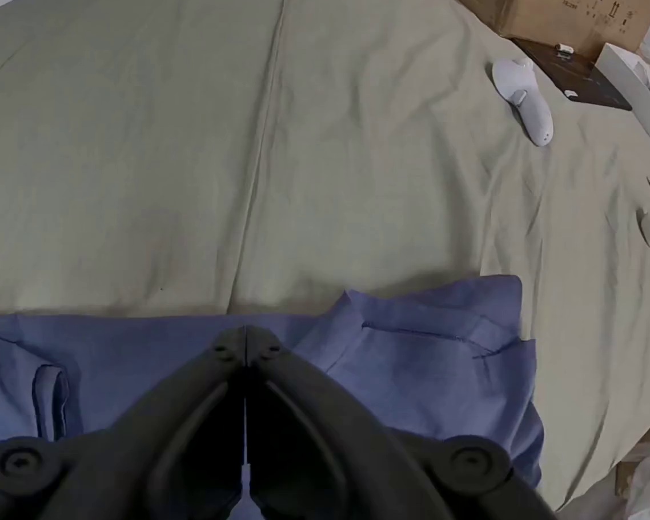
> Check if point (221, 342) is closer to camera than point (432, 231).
yes
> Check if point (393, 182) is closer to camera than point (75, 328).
no
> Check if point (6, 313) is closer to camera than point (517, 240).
yes
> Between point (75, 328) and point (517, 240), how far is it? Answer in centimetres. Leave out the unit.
35.1
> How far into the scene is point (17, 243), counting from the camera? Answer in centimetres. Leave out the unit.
19.2
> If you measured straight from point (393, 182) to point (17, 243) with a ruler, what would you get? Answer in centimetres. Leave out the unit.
33.3
